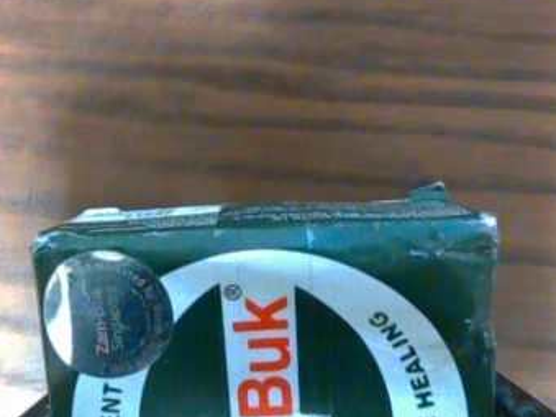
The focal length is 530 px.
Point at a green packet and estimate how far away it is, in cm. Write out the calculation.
Position in the image: (269, 335)
Endpoints: (45, 349), (494, 349)
Apparent size = 494 − 45 = 449 px
Real size ≈ 5.9 cm
Depth = focal length × real size ÷ apparent size = 530 × 5.9 ÷ 449 = 7.0 cm
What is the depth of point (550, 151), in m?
0.091
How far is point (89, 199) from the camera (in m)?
0.095
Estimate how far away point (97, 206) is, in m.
0.095
